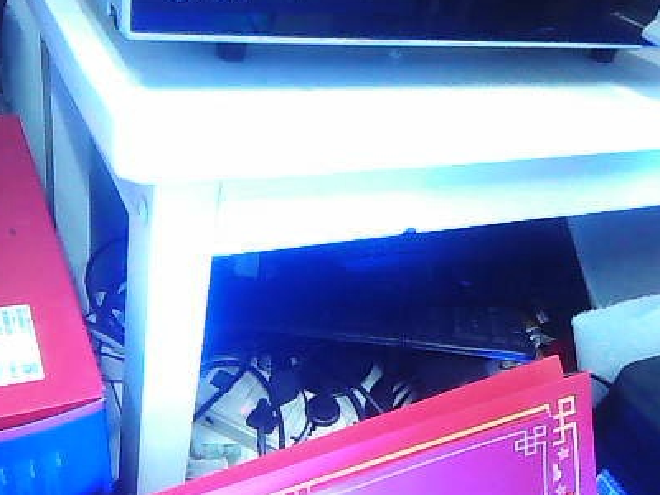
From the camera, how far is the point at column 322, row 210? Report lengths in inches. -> Looks like 17.9 in.
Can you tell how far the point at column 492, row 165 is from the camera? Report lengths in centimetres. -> Maybe 49.4 cm.
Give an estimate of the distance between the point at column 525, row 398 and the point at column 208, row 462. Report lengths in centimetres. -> About 30.3 cm.
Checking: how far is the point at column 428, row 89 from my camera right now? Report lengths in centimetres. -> About 46.2 cm.
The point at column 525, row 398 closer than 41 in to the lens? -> yes
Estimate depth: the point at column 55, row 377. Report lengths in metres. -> 0.412 m.
